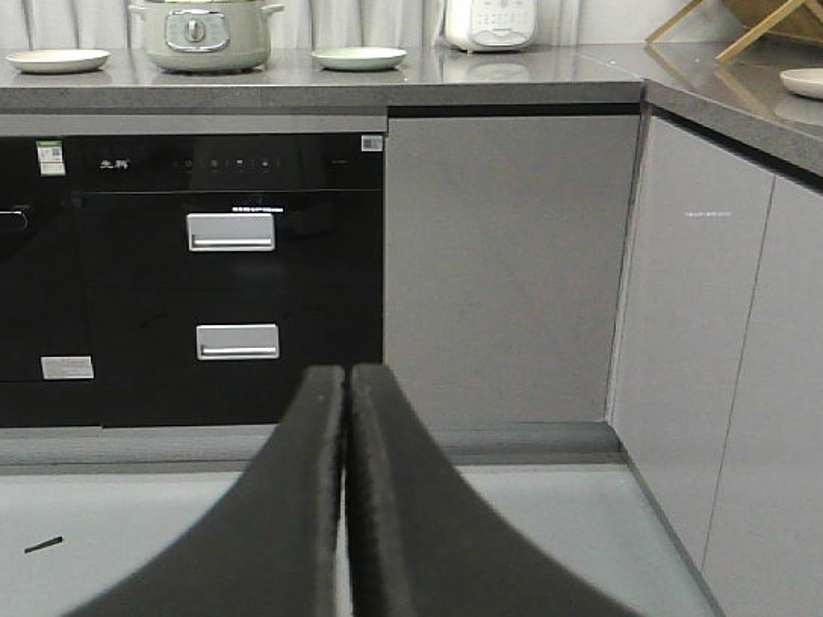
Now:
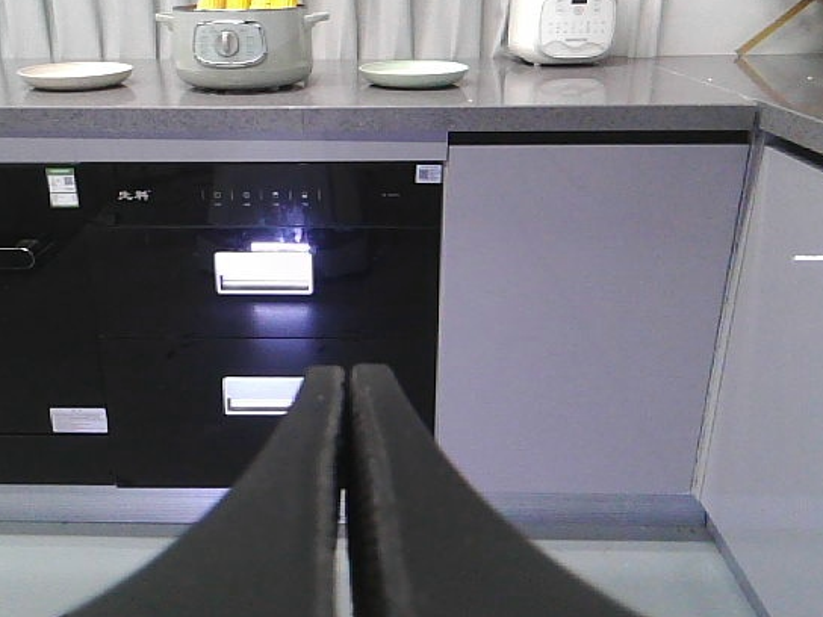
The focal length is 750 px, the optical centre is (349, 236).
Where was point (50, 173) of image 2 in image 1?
[40, 145]
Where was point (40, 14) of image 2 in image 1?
[19, 7]
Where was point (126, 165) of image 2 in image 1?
[107, 138]
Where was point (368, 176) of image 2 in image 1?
[320, 145]
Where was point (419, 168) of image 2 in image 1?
[364, 138]
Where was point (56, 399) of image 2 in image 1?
[46, 349]
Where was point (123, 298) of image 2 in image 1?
[106, 257]
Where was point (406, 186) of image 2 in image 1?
[353, 154]
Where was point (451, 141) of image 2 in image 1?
[390, 114]
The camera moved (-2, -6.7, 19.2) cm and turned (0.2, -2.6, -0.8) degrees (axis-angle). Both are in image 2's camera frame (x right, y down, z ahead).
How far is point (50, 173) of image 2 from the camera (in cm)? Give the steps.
In image 1: (40, 145)
Lens distortion: small
Without the rotation = (40, 145) rotated by (-0.2, 2.6, 0.8) degrees = (80, 145)
Shift in x = 80 - 50 = 30 px
Pixels from centre = 80 - 349 = -269 px
Depth = (focal length × move right - pixels from centre × move ahead) / shift = (750 × (-2) - (-269) × 19.2) / 30 = (-1500 - (-5164.8)) / 30 = 3664.8 / 30 = 122.2 cm
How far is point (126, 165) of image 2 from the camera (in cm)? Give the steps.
In image 1: (107, 138)
Lens distortion: small
Without the rotation = (107, 138) rotated by (-0.2, 2.6, 0.8) degrees = (146, 139)
Shift in y = 139 - 165 = -26 px
Pixels from centre = 139 - 236 = -97 px
Depth = (focal length × move down - pixels from centre × move ahead) / shift = (750 × (-6.7) - (-97) × 19.2) / (-26) = (-5025 - (-1862.4)) / (-26) = -3162.6 / (-26) = 121.6 cm
